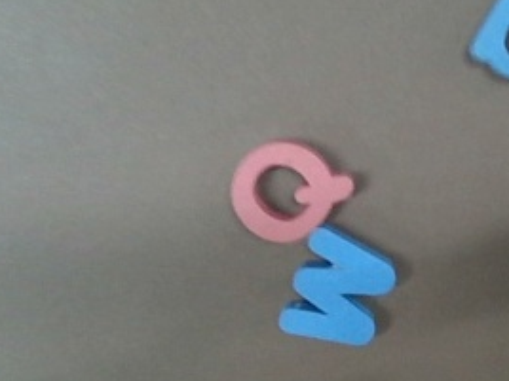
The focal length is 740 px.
depth reading for the pink round letter	9 inches.
